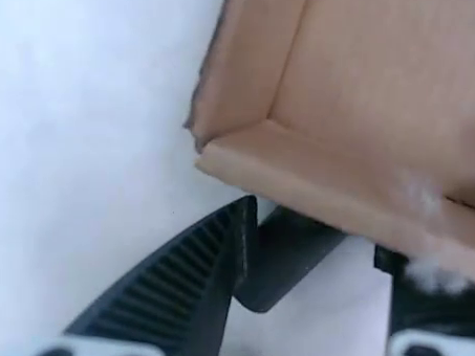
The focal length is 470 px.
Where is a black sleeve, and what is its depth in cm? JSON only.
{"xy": [290, 254], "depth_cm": 12.0}
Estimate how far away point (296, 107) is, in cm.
12.7
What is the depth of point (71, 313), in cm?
14.7
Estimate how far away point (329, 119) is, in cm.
12.5
